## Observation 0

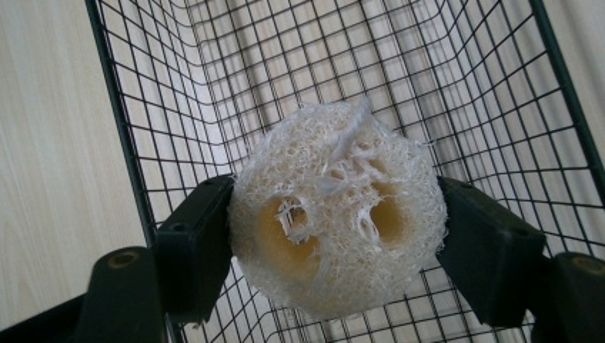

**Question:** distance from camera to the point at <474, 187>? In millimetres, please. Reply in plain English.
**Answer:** 86mm from the camera.

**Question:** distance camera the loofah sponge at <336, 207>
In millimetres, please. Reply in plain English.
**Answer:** 72mm from the camera.

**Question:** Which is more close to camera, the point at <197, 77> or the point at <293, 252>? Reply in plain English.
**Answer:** The point at <293, 252>.

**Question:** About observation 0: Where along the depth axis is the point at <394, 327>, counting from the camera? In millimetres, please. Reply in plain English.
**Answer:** Around 173mm.

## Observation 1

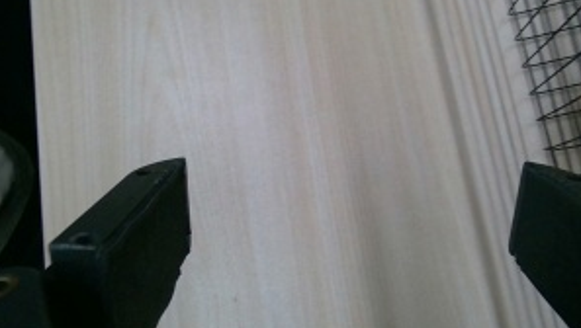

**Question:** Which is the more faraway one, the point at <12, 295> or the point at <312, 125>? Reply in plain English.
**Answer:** The farther one is the point at <312, 125>.

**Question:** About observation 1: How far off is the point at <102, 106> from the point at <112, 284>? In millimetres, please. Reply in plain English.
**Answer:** Straight line: 177mm.

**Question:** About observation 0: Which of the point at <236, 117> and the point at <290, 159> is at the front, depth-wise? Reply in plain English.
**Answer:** The point at <290, 159>, by the look of it.

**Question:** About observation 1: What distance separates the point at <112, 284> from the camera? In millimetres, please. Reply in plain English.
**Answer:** About 66mm from the camera.

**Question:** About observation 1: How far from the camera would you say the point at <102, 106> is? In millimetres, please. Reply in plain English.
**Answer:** It's 222mm away.

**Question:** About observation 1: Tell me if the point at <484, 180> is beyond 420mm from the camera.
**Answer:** no

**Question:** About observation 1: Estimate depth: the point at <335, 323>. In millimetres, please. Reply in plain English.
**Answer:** I'd estimate 189mm.

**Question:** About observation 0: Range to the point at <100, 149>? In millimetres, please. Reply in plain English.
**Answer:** Close to 211mm.

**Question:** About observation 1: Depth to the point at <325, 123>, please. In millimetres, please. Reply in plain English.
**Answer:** Its depth is about 201mm.

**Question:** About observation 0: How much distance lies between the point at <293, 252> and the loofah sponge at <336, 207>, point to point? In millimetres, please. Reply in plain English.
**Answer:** Around 16mm, point to point.

